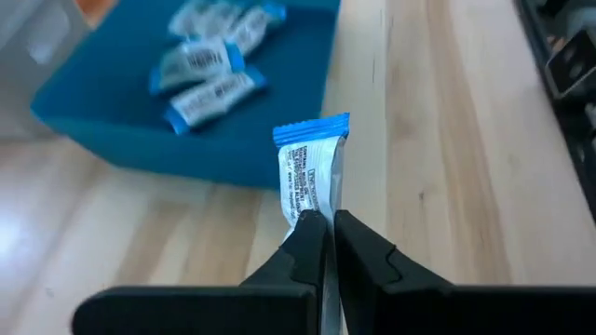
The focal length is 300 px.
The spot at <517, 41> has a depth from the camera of 31 centimeters.
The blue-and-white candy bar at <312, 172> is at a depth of 11 centimeters.
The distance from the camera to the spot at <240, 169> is 20 centimeters.
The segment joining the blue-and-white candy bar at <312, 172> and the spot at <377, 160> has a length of 14 centimeters.
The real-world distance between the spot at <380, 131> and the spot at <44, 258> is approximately 26 centimeters.
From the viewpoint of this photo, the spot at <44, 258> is 21 centimeters away.
